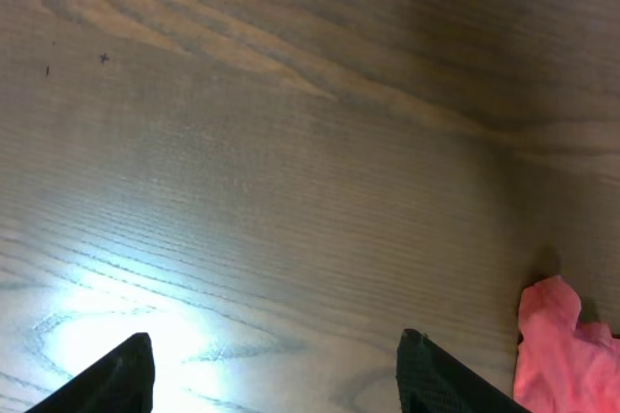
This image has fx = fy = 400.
### how far left-right is the coral-red garment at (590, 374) relative to the hand
Use a full sentence.
The sideways correction needed to align the end effector with the coral-red garment is 0.228 m right.

### Determine the axial distance between the fingertips and the coral-red garment. Use a full sentence.
Counting only the direction the gripper points, the coral-red garment is ahead of the jaw tips by 0.141 m.

### Vertically, in the tool's frame, how far is it from the tool tip's line to the coral-red garment? Use a full sentence.
Seen from the wrist camera, the coral-red garment sits off the gripper axis vertically, at 0.150 m down.

